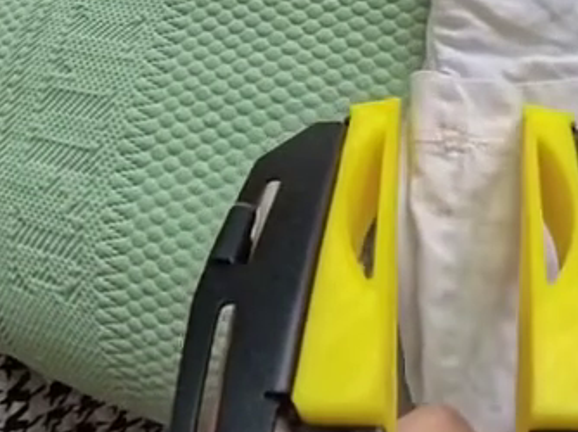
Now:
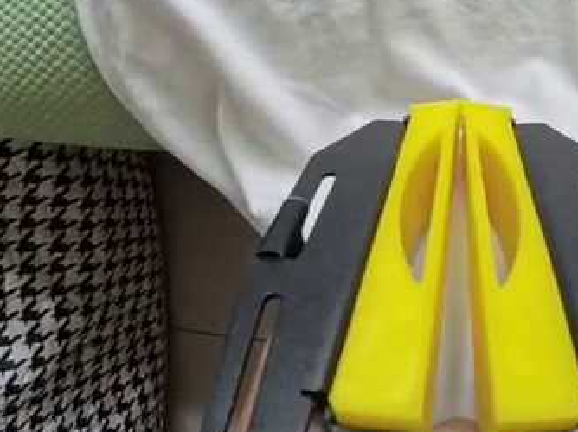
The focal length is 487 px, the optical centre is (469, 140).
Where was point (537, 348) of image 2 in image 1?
moved
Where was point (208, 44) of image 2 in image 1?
out of view
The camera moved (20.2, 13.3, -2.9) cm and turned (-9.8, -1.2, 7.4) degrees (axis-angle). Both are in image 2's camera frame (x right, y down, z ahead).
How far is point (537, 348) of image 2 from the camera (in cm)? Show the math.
Same point in image 1: it moved, so can't triangulate
Depth ≈ 7.1 cm
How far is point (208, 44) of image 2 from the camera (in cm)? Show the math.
Same point in image 1: out of view, so can't triangulate
Depth ≈ 20.3 cm
